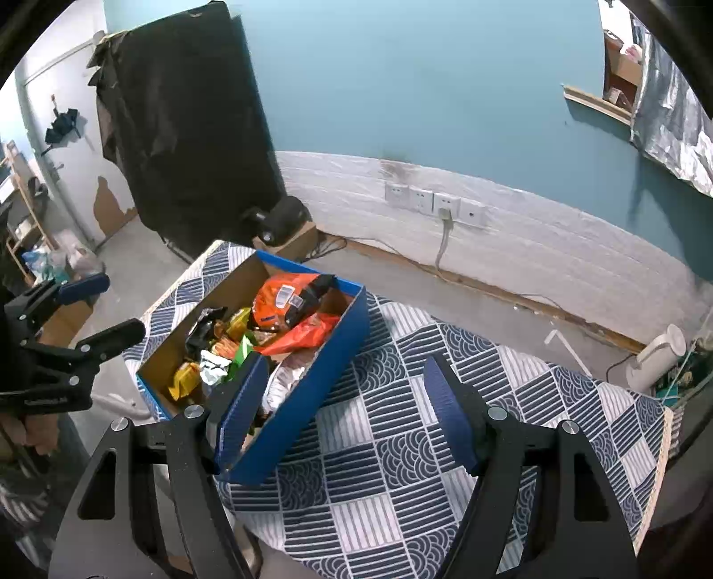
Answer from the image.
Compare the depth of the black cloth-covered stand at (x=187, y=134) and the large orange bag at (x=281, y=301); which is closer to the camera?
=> The large orange bag.
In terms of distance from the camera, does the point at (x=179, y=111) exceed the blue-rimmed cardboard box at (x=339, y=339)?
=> Yes.
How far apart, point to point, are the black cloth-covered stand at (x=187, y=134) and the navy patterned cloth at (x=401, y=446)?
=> 39.6 inches.
